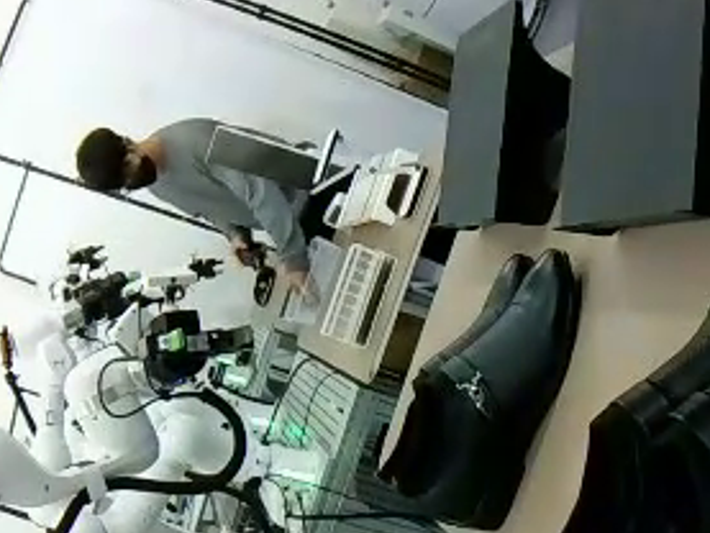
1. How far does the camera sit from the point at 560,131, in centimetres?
97.6
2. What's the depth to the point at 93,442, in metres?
1.278
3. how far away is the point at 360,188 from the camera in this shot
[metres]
2.863
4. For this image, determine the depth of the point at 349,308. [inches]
95.5
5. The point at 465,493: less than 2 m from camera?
Yes
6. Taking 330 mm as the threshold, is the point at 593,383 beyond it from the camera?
Yes
